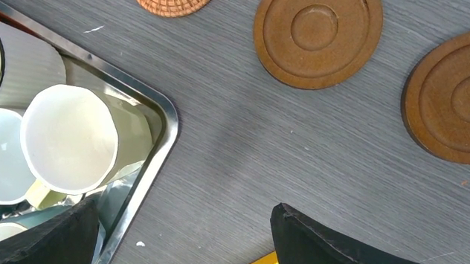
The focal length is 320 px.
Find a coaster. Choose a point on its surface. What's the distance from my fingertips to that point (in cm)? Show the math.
Where the fingertips would meet: at (183, 209), depth ~ 14.9 cm
Coaster: at (317, 24), depth ~ 29.0 cm
Forward = object depth - fingertip depth = 29.0 - 14.9 = 14.1 cm
Right of the fingertips ~ 11.9 cm
Down from the fingertips ~ -15.0 cm
Distance = sqrt(forward**2 + right**2 + down**2) = sqrt(14.1**2 + 11.9**2 + (-15.0)**2) = 23.8 cm
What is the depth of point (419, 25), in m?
0.275
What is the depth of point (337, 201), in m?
0.308
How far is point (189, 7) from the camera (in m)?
0.317
